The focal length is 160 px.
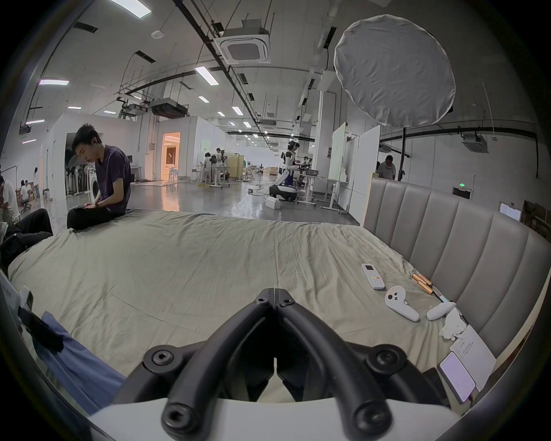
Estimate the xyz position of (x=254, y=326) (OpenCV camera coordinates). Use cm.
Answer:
(-1.0, 5.2, 6.9)

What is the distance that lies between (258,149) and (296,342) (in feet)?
23.995

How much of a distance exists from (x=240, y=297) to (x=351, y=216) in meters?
3.380

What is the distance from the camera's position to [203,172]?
18.665 feet

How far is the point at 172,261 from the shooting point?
0.459m

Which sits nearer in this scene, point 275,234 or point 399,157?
point 275,234

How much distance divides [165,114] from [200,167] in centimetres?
296.7

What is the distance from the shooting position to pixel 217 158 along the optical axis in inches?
225.89

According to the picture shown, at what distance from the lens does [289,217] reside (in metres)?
2.800

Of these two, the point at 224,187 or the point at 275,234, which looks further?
the point at 224,187

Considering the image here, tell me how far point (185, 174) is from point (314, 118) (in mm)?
6056

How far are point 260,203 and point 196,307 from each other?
3360 millimetres

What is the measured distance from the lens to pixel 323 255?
625mm

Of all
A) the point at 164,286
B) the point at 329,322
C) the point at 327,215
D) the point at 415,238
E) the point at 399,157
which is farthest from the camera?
the point at 399,157

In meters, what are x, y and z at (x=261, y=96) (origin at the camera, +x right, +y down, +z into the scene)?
(-0.646, -5.642, 5.982)

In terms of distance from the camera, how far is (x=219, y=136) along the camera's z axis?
21.854ft

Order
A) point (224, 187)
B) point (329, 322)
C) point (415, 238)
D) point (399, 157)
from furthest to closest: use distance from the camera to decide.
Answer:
point (399, 157) → point (224, 187) → point (415, 238) → point (329, 322)

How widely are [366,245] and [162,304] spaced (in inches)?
33.46

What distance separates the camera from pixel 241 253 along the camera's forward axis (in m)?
0.578

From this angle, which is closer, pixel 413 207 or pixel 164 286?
pixel 164 286

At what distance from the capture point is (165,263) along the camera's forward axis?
0.441 m

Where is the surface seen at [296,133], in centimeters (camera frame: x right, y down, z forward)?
(93.1, -397.9, 670.7)

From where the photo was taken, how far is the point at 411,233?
0.567 meters
